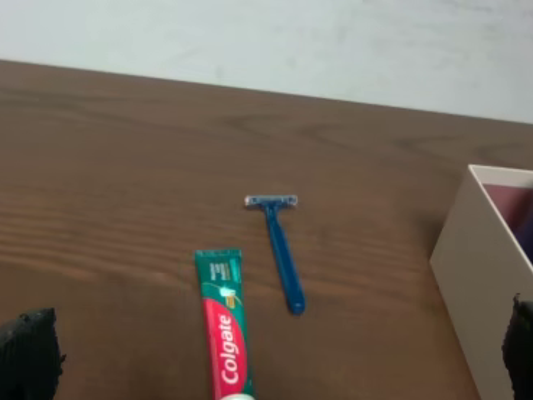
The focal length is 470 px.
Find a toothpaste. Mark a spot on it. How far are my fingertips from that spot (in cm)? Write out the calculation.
Where the fingertips would meet: pixel (269, 330), depth ≈ 9.5 cm
Toothpaste: pixel (217, 262), depth ≈ 32.6 cm
Ahead = object depth - fingertip depth = 32.6 - 9.5 = 23.1 cm
Right of the fingertips ≈ -3.8 cm
Down from the fingertips ≈ 3.4 cm
Straight-line distance = √(ahead² + right² + down²) = √(23.1² + (-3.8)² + 3.4²) = 23.7 cm
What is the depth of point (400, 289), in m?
0.342
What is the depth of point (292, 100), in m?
0.607
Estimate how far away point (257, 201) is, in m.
0.398
